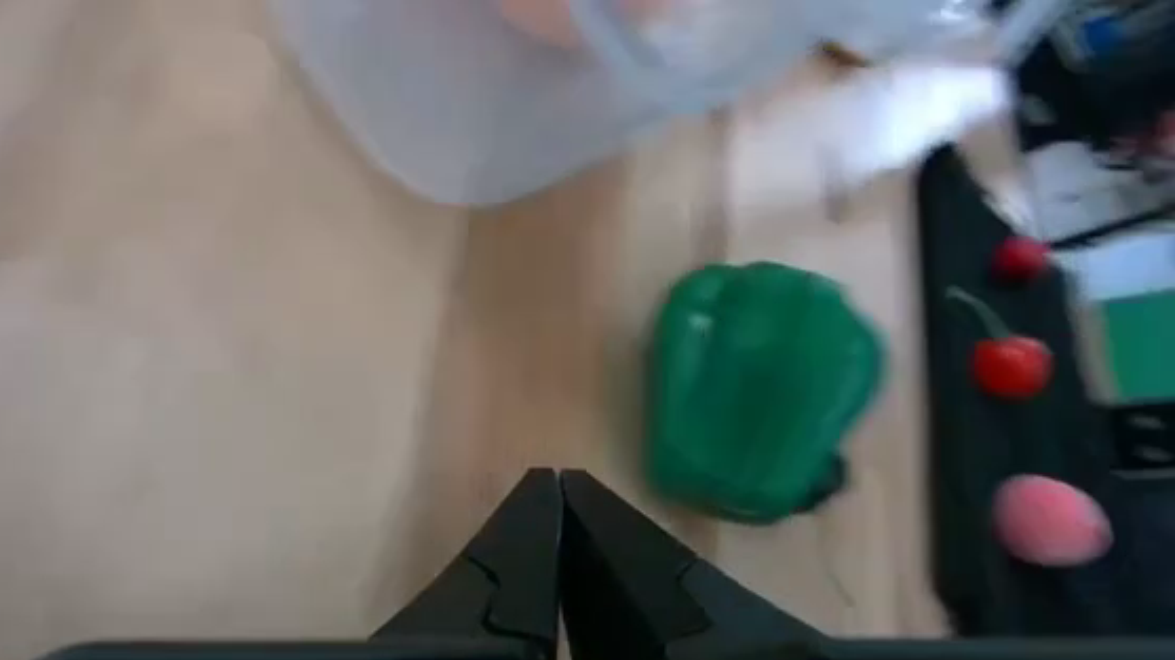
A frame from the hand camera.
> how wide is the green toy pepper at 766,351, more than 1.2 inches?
yep
